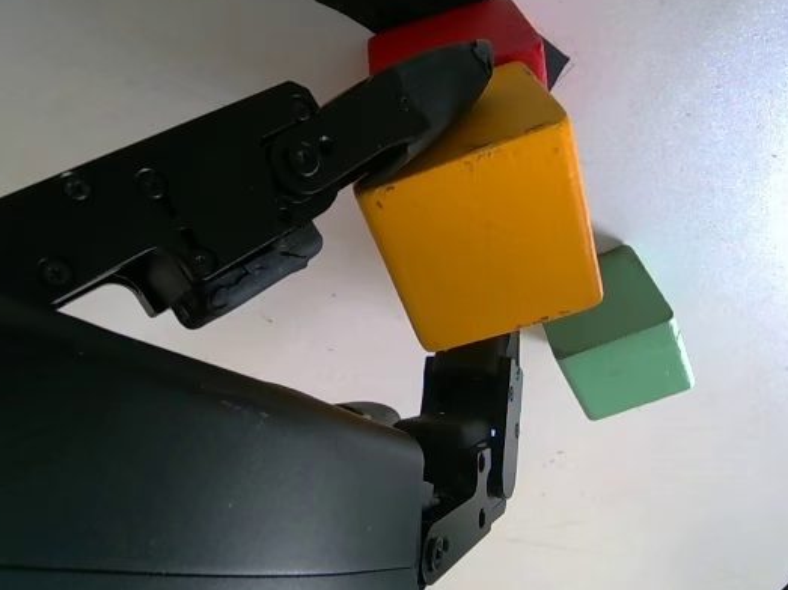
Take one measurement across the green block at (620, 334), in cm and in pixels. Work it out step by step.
Physical size ≈ 4.3 cm
Edge pixels: (561, 364), (671, 309)
Apparent size = sqrt((671 - 561)^2 + (364 - 309)^2) = 123 px
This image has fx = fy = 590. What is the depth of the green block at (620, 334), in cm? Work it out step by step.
Distance = focal length * physical size / apparent size = 590 * 4.3 / 123 = 20.6 cm
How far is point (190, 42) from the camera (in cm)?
18.1
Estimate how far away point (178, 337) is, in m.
0.259
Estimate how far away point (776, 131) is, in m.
0.210
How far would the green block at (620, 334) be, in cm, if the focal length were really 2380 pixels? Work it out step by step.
Distance = focal length * physical size / apparent size = 2380 * 4.3 / 123 = 83.2 cm
